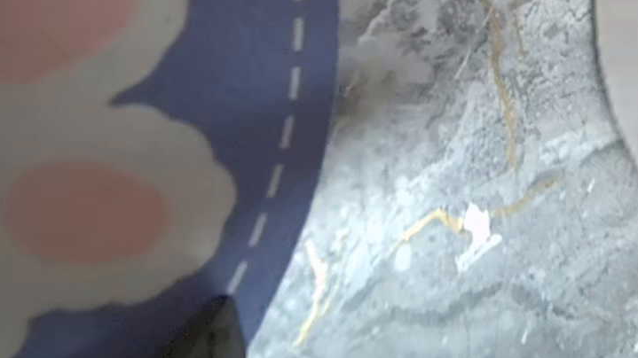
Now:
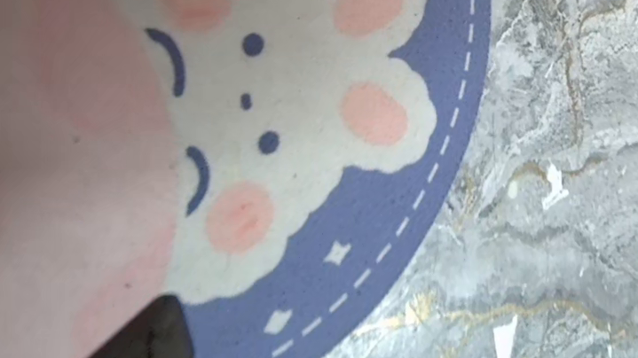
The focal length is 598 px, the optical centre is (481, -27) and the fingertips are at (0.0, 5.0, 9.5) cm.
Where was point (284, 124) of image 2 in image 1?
out of view
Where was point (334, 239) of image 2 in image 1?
out of view
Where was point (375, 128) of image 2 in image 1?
[96, 237]
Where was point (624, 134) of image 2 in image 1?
[591, 135]
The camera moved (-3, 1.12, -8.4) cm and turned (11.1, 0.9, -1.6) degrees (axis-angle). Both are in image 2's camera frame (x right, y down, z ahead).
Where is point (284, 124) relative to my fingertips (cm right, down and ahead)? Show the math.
In image 1: out of view, so can't triangulate
Depth by eye ≈ 14.8 cm
Right of the camera ≈ -4.9 cm
Down from the camera ≈ 3.5 cm
Offset = (right, down, depth) − fingertips = (-4.9, 3.5, 14.8) − (0.0, 5.0, 9.5) = (-4.9, -1.5, 5.3) cm
Would the fingertips close on that exact spot? no
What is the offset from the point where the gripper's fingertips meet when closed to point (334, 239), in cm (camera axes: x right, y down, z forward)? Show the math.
In image 1: out of view, so can't triangulate
Depth by eye ≈ 15.5 cm
Right of the camera ≈ -3.8 cm
Down from the camera ≈ 6.5 cm
Offset = (right, down, depth) − fingertips = (-3.8, 6.5, 15.5) − (0.0, 5.0, 9.5) = (-3.8, 1.5, 6.0) cm
Would the fingertips close on that exact spot? no
